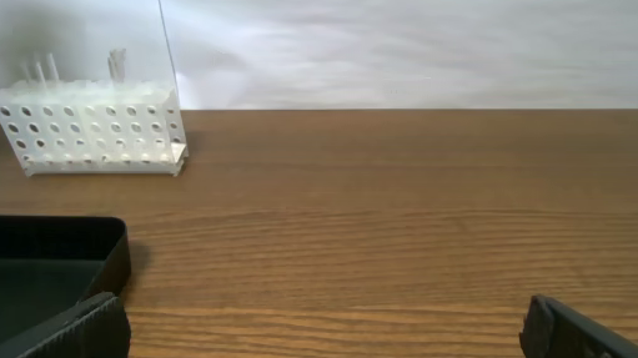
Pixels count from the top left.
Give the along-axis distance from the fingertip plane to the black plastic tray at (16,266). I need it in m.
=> Approx. 0.166 meters
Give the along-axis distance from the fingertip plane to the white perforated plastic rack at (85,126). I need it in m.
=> Approx. 0.317 meters
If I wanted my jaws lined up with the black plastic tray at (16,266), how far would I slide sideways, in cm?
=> Left by 27.3 centimeters
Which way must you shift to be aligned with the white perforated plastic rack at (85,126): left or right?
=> Left
